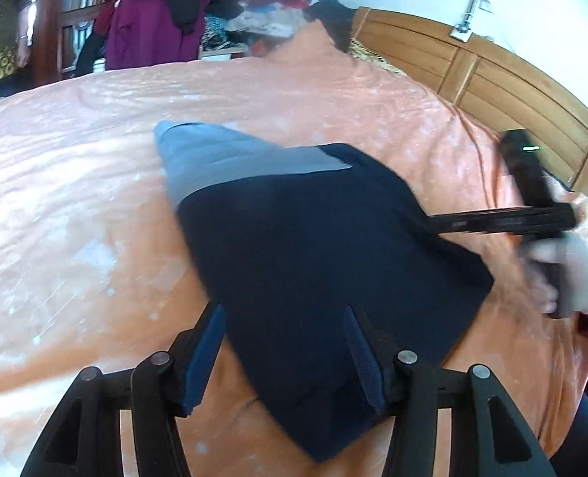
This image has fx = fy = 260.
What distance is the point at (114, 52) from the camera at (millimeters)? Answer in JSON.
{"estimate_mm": 807}

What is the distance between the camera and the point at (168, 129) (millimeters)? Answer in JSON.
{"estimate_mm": 271}

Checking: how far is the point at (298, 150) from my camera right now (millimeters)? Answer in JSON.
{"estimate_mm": 311}

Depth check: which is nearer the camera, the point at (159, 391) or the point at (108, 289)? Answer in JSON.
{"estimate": "point at (159, 391)"}

